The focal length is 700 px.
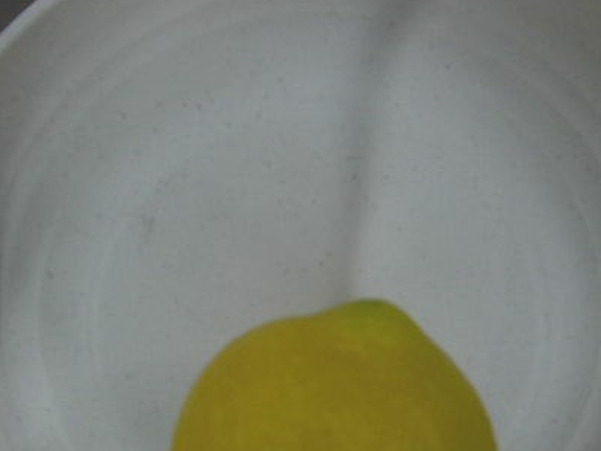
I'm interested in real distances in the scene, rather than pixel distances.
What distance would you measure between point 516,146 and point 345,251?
0.156ft

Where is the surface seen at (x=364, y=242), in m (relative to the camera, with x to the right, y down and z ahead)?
(0.016, 0.004, 0.177)

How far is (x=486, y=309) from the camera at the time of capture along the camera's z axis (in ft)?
0.589

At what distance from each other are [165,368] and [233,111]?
0.225 feet

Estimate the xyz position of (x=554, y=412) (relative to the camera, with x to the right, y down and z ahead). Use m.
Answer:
(0.065, 0.048, 0.183)

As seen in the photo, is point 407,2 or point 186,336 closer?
point 407,2

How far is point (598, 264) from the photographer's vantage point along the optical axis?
0.175 m

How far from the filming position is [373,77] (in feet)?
0.552

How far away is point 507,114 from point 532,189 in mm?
19

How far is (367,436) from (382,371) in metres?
0.012

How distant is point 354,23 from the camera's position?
164 mm

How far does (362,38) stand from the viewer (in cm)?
16.5

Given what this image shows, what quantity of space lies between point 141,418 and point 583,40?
140 millimetres

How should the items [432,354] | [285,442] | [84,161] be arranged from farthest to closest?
[84,161] > [432,354] > [285,442]

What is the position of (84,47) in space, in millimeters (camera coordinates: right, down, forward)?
(-47, -39, 154)

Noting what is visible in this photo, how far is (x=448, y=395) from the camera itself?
0.132 metres

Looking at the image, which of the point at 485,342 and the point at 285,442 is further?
the point at 485,342

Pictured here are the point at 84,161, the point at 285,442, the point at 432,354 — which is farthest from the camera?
the point at 84,161

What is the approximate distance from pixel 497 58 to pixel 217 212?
75 millimetres

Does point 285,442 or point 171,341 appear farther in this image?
point 171,341

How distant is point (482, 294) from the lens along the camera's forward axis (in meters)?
0.179

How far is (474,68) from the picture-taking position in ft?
0.543

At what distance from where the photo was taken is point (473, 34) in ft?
0.529
